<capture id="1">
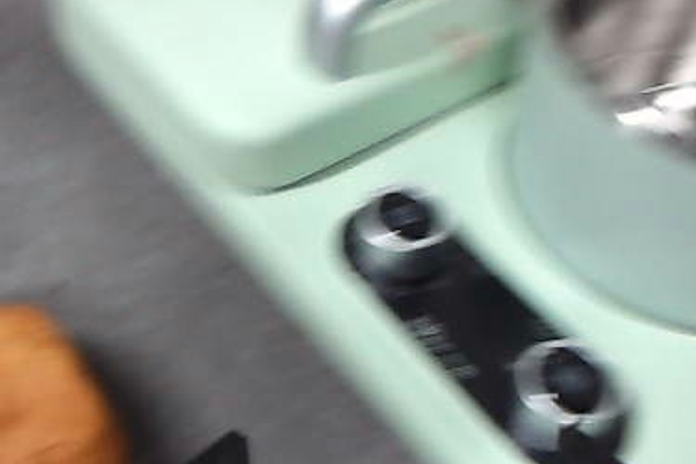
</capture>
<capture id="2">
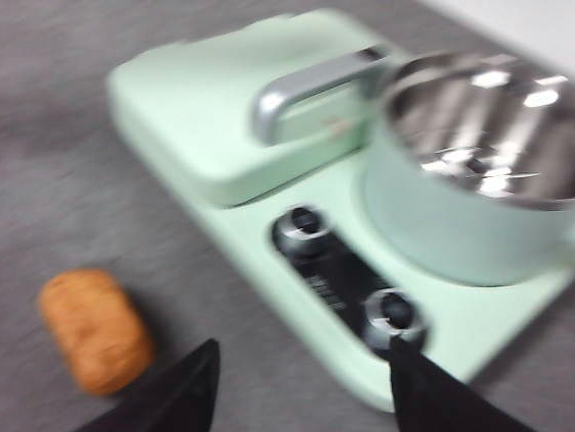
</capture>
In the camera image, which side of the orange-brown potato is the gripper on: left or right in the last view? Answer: Right.
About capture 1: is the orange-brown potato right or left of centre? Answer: Left.
